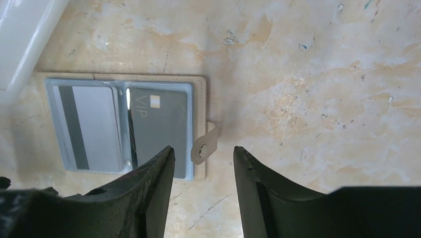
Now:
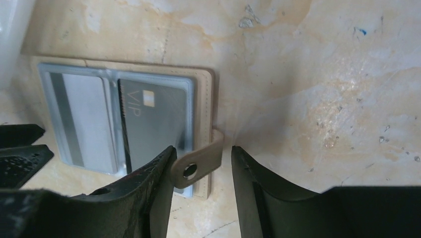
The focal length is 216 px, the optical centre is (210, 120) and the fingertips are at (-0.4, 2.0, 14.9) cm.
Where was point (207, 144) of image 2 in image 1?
[204, 134]
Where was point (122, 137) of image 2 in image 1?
[129, 137]
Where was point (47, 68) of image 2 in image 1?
[55, 82]
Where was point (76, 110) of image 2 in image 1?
[84, 118]
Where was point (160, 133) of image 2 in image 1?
[164, 129]
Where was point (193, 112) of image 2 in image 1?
[192, 110]
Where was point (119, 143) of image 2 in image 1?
[125, 143]
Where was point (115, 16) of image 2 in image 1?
[122, 37]
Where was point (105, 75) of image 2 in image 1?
[113, 85]
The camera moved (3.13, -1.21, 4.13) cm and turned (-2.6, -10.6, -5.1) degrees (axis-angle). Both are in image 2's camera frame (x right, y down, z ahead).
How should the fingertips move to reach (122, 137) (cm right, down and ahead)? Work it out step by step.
In image 1: (129, 137)
Lens distortion: small
Corrected for the turn = (129, 137) rotated by (2.6, 10.6, 5.1) degrees = (171, 121)
Shift in x = 171 - 122 = 49 px
Pixels from centre = 171 - 210 = -39 px
Depth = (focal length · move right - pixels from centre · move ahead) / shift = (216 · 3.13 - (-39) · 4.13) / 49 = (676.08 - (-161.07)) / 49 = 837.15 / 49 = 17.1 cm
Right of the camera = (x - centre x) · depth / focal length = (122 - 210) · 17.1 / 216 = -7.0 cm
Down from the camera = (y - centre y) · depth / focal length = (137 - 120) · 17.1 / 216 = 1.3 cm
From the fingertips = (right, down, depth) - fingertips = (-7.0, 1.3, 17.1) - (-0.4, 2.0, 14.9) = (-6.6, -0.7, 2.2) cm
Would closing now pinch that exact spot? no
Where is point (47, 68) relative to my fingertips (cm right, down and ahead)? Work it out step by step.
In image 1: (55, 82)
Lens distortion: small
Corrected for the turn = (55, 82) rotated by (2.6, 10.6, 5.1) degrees = (112, 65)
Shift in x = 112 - 47 = 65 px
Pixels from centre = 112 - 210 = -98 px
Depth = (focal length · move right - pixels from centre · move ahead) / shift = (216 · 3.13 - (-98) · 4.13) / 65 = (676.08 - (-404.74)) / 65 = 1080.82 / 65 = 16.6 cm
Right of the camera ≈ -12.7 cm
Down from the camera ≈ -4.1 cm
From the fingertips = (right, down, depth) - fingertips = (-12.7, -4.1, 16.6) - (-0.4, 2.0, 14.9) = (-12.3, -6.1, 1.7) cm
Would closing now pinch that exact spot? no
